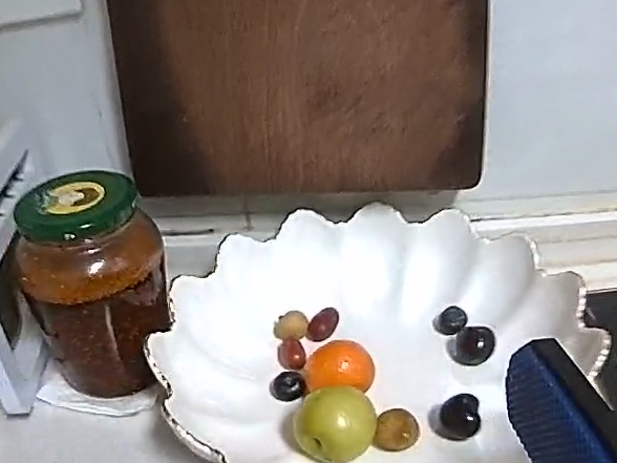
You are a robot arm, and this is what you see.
- To centre the green-lidded jar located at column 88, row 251 in the frame, would a left or right pan of the camera help?
- left
- After a quarter turn to the left, which edge would the green-lidded jar be closer to, the top or bottom?
- bottom
